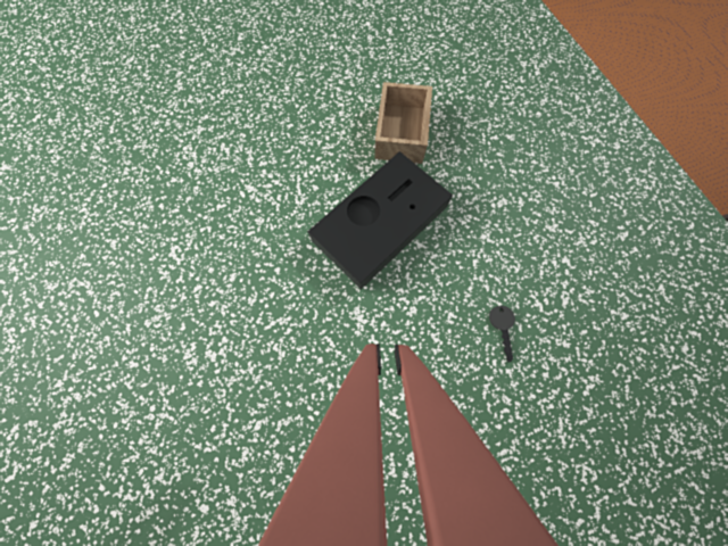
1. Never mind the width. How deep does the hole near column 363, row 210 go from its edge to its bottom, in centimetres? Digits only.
0.7
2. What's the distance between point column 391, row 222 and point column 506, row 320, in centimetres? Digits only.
12.6
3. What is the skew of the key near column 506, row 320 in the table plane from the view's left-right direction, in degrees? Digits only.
79
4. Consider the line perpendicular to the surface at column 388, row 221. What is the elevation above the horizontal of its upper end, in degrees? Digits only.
90
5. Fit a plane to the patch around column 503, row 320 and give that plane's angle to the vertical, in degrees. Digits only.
90
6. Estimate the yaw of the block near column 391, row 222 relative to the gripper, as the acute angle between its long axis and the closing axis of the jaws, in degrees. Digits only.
46
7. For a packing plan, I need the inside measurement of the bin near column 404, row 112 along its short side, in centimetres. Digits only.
4.0
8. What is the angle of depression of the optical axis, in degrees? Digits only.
74
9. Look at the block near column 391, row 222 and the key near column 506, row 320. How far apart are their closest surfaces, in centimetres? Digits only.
9.1
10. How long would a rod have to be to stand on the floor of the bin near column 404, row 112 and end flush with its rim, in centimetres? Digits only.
2.3
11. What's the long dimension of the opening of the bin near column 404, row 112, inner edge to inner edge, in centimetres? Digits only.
6.0
